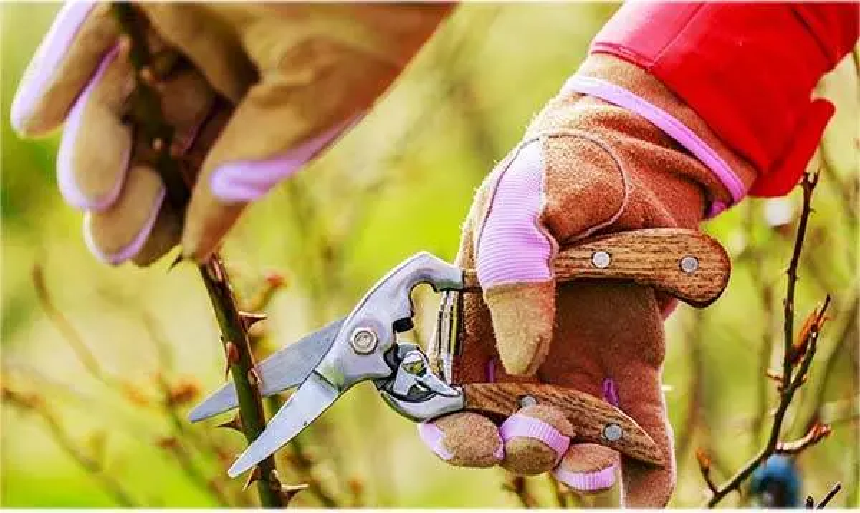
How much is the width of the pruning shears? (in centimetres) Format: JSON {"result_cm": 5.7}
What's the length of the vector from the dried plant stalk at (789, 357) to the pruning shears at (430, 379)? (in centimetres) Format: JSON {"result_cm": 17.1}
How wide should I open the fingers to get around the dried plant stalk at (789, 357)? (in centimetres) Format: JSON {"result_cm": 1.2}
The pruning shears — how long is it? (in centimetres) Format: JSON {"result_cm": 19.4}
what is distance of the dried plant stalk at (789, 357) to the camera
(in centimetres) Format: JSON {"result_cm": 82.9}
